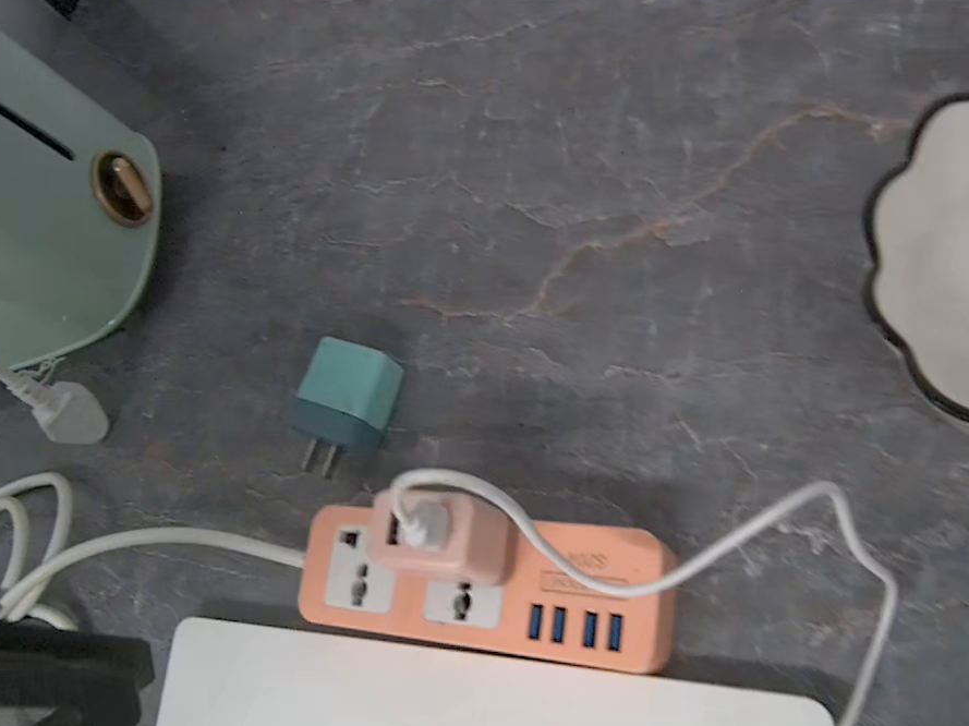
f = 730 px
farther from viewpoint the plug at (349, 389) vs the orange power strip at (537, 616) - the plug
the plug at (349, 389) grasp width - 1.8 inches
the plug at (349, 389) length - 2.6 inches
